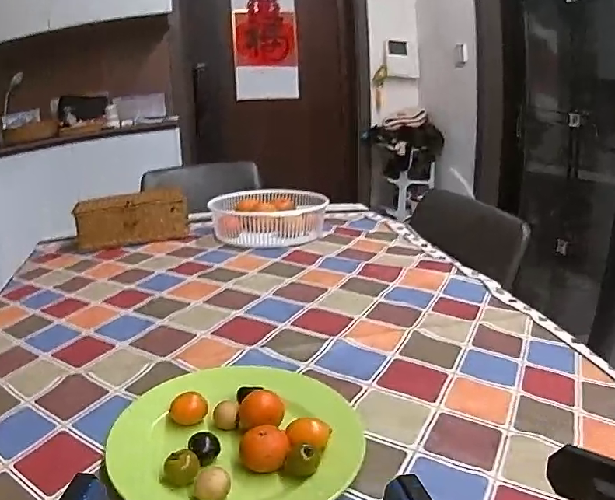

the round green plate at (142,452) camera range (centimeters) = 35.7
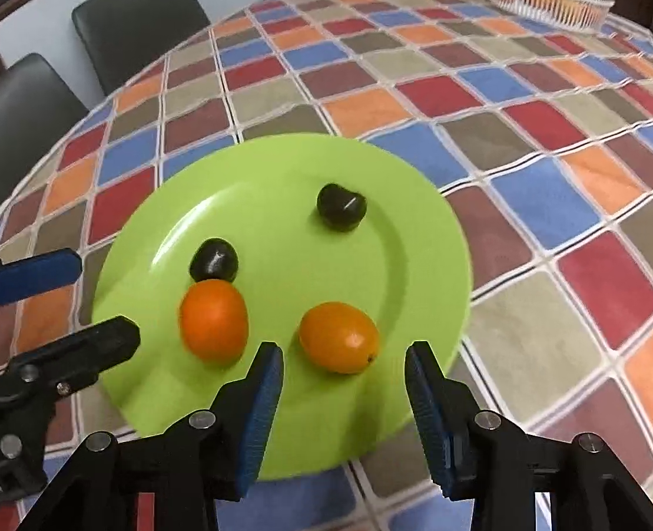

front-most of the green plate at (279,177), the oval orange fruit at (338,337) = oval orange fruit
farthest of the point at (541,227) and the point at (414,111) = point at (414,111)
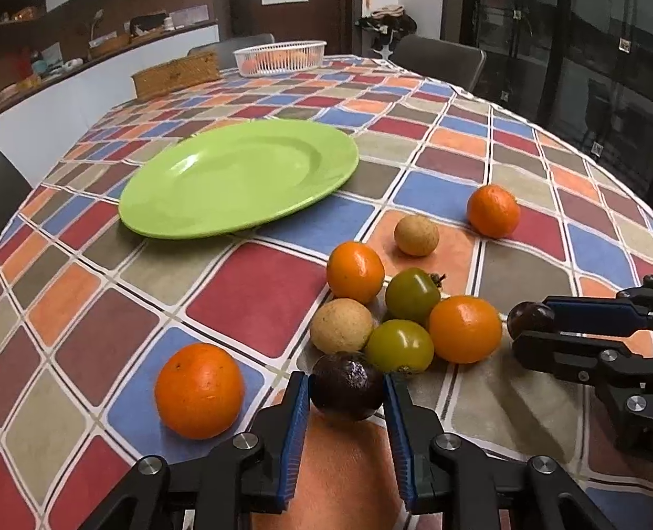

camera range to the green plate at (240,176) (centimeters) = 27.9
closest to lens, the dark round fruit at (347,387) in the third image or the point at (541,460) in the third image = point at (541,460) in the third image
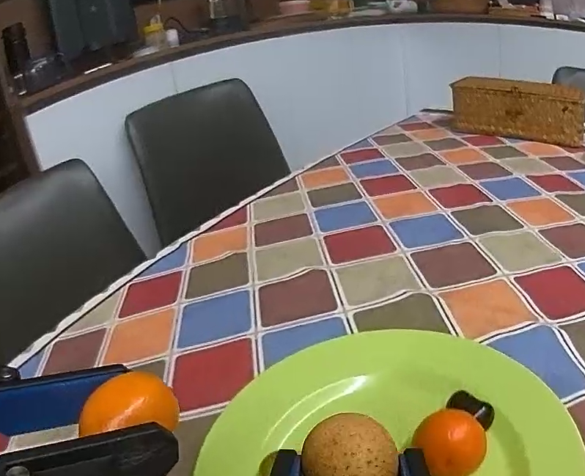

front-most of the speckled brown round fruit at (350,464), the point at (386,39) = speckled brown round fruit at (350,464)
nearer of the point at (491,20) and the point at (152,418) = point at (152,418)
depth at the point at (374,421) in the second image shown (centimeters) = 14.2
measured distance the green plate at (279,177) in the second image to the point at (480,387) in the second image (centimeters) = 18.1
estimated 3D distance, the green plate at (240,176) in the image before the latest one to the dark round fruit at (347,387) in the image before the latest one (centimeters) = 22.9
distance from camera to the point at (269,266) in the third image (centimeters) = 19.7
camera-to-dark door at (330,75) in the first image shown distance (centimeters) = 253.5
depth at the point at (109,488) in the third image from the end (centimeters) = 5.4
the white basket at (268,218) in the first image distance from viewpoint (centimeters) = 95.6
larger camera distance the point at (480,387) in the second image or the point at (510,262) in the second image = point at (510,262) in the second image
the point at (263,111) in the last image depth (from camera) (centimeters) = 130.6
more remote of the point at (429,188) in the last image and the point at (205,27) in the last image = point at (205,27) in the last image
